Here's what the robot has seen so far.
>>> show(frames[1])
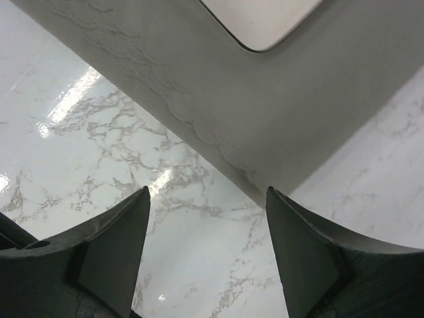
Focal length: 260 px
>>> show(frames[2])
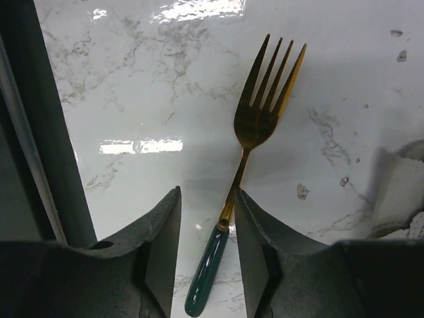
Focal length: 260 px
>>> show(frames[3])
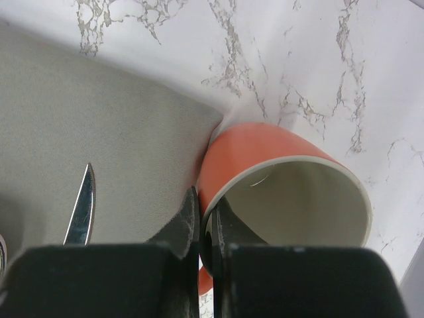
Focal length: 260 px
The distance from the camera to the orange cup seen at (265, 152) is 0.120 metres.
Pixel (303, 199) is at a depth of 0.174 metres.
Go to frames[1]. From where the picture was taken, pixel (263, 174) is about 0.264 metres away.
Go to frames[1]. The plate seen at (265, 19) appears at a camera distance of 0.217 metres.
